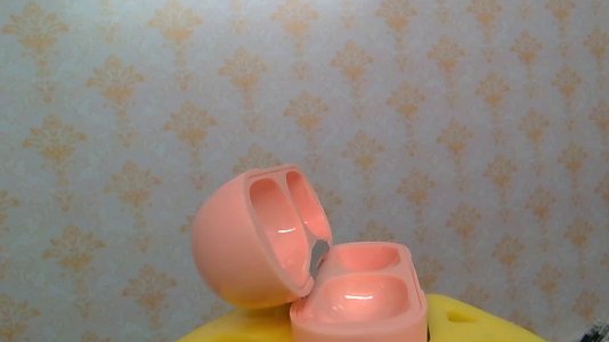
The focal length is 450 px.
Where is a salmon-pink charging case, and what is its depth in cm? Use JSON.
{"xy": [257, 229], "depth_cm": 7.1}
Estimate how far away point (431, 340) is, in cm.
7.8
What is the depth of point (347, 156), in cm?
60.3
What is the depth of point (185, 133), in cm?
53.7
